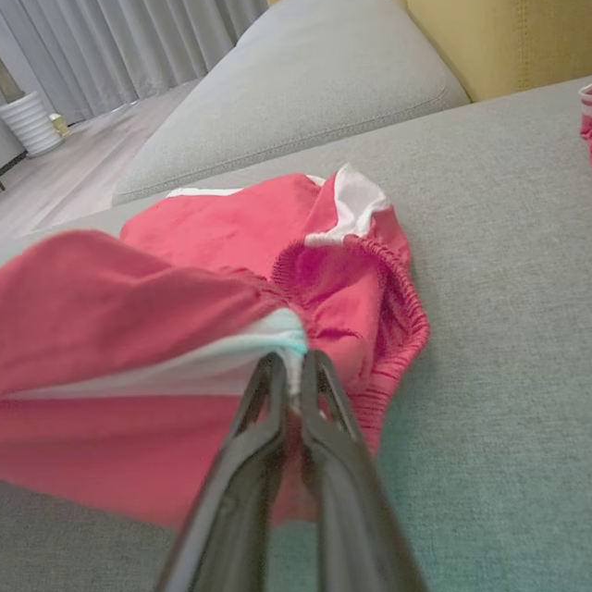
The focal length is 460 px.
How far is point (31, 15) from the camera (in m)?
3.35
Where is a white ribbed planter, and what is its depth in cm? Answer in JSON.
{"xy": [23, 115], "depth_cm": 310.4}
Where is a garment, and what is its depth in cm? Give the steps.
Location: (55, 388)
Edges: (17, 258), (116, 511)
Apparent size = sqrt((116 - 17)^2 + (511 - 258)^2) = 272 px
Physical size: about 8.4 cm
Distance from the camera = focal length * physical size / apparent size = 460 * 8.4 / 272 = 14.2 cm
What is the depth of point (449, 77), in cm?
63.1
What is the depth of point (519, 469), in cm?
15.8
